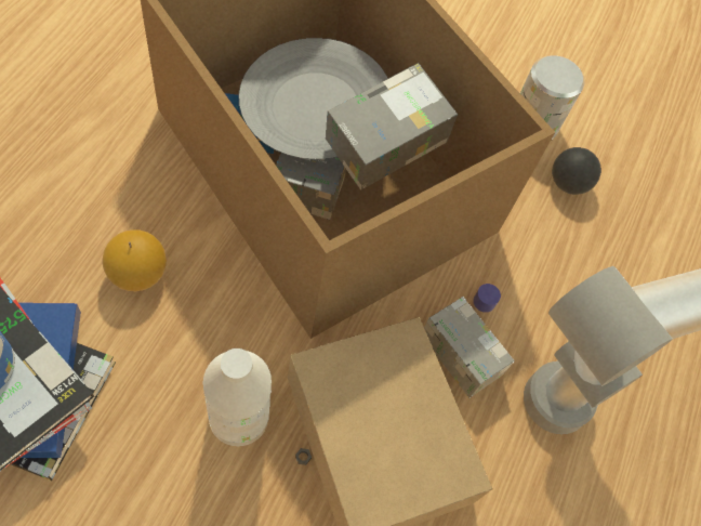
The ball @ (x=577, y=170) sits 1.03m from the camera.
The camera is separated from the cylinder @ (x=487, y=298) by 0.97m.
The distance from the cylinder @ (x=487, y=298) to the ball @ (x=577, y=170) is 0.22m.
Of the book @ (x=14, y=405) and the can @ (x=553, y=89), the more remote from the camera is the can.
Comparing how far the spot at pixel (x=528, y=384) and the spot at pixel (x=634, y=95) are from the camera, the nearer is the spot at pixel (x=528, y=384).
The depth of the spot at pixel (x=276, y=49) is 1.03m.
The camera sees the spot at pixel (x=200, y=244) at a depth of 0.98m.
The distance between the lens and the spot at pixel (x=288, y=163) is 0.97m.
